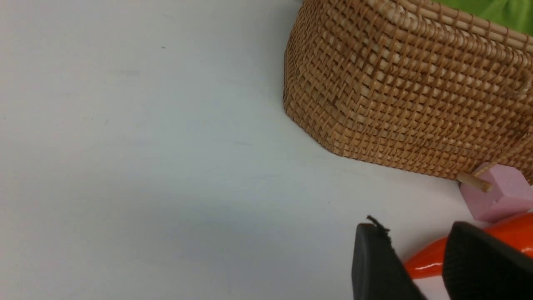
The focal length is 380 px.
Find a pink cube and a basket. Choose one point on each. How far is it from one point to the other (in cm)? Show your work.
Pink cube: pixel (493, 205), depth ~ 29.4 cm
Basket: pixel (408, 91), depth ~ 26.4 cm
Offset in the image plane ~ 11.4 cm
Depth offset = 29.4 - 26.4 = 3.0 cm
Distance = sqrt(offset in the image plane**2 + depth offset**2) = sqrt(11.4**2 + 3.0**2) = 11.8 cm
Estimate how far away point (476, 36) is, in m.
0.24
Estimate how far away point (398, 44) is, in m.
0.24
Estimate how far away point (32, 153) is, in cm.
23.0
